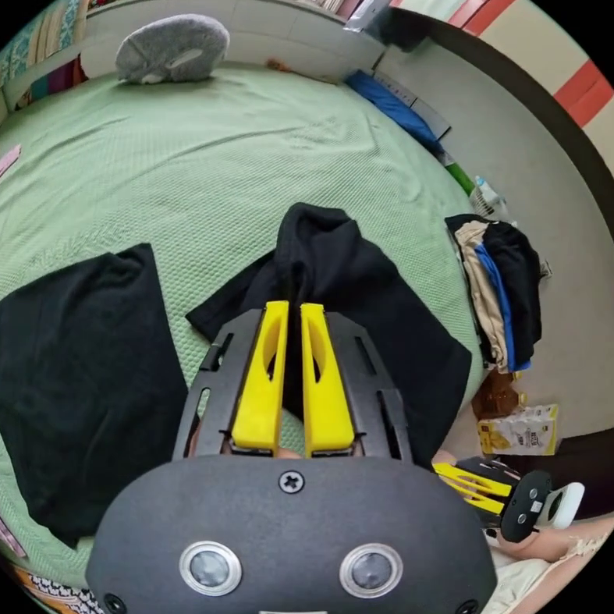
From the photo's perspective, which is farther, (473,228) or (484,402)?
(484,402)

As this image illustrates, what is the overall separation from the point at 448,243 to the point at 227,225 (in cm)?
63.1

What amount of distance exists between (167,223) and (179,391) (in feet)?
0.84

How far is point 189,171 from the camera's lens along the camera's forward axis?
344 millimetres

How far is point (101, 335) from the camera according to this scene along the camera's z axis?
198 mm

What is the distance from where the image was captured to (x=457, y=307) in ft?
1.64

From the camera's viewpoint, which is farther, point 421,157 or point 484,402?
point 484,402

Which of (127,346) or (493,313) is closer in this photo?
(127,346)

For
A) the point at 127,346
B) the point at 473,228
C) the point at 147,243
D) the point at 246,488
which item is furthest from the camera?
the point at 473,228

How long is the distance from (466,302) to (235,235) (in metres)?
0.62

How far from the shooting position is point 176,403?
216mm

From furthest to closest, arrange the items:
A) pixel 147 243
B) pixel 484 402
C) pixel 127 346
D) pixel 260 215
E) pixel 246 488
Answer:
pixel 484 402
pixel 260 215
pixel 147 243
pixel 127 346
pixel 246 488

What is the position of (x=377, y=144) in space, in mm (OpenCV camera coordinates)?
(280, -636, 702)

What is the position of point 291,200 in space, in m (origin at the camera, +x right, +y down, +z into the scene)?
(-0.029, -0.209, 0.402)

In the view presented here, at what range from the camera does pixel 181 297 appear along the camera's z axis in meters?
0.27

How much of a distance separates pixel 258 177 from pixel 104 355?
0.42 m

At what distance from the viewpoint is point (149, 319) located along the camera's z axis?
0.758 ft

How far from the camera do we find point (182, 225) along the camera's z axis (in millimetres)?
302

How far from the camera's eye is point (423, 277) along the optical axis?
0.47 m

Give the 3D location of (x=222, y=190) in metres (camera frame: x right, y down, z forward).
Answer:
(-0.153, -0.216, 0.355)

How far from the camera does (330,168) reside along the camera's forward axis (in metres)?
0.50

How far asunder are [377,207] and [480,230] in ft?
1.10

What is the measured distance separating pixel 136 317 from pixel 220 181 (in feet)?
0.96
